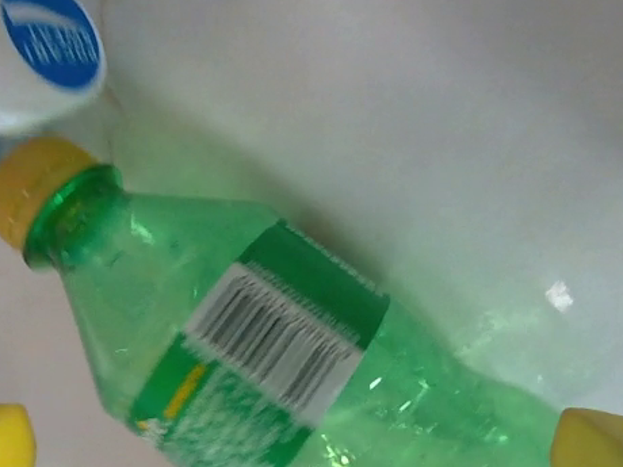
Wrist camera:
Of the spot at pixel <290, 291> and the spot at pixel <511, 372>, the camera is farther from the spot at pixel <511, 372>.
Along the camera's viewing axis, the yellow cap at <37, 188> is 4.4 inches out.
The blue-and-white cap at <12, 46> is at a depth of 3.8 inches.
